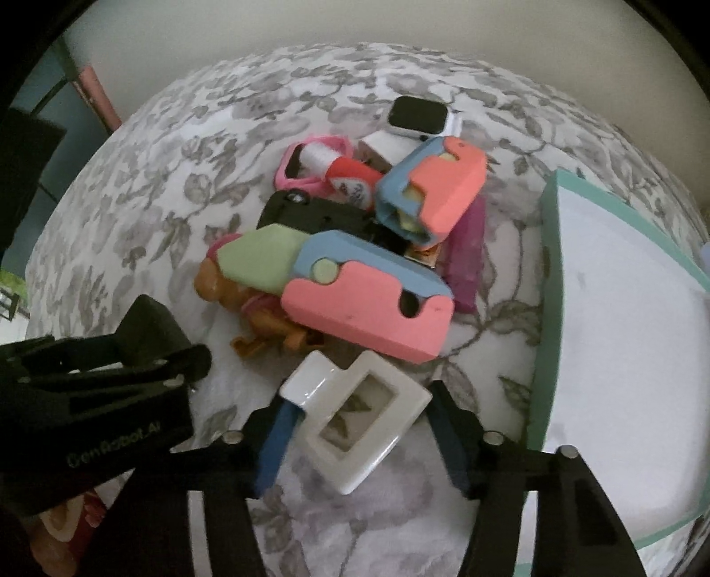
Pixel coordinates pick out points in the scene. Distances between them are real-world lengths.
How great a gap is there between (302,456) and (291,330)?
6.1cm

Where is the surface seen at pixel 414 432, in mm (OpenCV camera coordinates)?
(25, 55, 115)

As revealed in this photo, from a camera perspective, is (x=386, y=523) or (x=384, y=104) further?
(x=384, y=104)

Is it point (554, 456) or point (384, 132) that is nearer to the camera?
point (554, 456)

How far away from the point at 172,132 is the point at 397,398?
1.369 feet

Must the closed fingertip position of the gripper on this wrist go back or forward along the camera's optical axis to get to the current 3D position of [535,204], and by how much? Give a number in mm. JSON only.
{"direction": "forward", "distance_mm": 23}

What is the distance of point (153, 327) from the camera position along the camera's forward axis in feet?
0.370

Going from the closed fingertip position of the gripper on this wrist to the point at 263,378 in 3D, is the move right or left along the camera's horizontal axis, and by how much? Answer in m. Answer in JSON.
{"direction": "left", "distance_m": 0.050}

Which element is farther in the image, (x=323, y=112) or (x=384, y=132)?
(x=323, y=112)

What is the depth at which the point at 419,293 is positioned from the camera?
0.364ft

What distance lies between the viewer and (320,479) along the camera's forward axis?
110 millimetres

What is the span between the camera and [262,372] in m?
0.130

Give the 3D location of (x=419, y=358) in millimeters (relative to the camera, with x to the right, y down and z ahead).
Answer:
(25, 19, 112)

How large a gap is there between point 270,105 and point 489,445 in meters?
0.337

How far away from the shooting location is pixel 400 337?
0.107 meters

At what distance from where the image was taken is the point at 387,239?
128mm

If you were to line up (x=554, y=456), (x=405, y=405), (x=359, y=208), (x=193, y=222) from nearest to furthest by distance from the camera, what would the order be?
(x=554, y=456), (x=405, y=405), (x=359, y=208), (x=193, y=222)

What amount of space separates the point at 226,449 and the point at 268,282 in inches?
2.47

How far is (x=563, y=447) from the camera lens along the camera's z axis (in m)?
0.062

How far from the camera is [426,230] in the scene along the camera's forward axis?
0.353 ft

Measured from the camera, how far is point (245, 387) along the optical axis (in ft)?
0.420

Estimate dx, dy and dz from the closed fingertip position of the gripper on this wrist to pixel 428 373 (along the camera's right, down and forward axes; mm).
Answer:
(31, -8, -5)

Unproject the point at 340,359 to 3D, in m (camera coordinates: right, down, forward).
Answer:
(-0.009, 0.022, 0.129)

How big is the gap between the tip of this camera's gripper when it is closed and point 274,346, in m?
0.049

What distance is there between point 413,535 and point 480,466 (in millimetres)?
70

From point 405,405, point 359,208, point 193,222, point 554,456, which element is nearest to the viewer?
point 554,456

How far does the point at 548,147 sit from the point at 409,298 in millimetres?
218
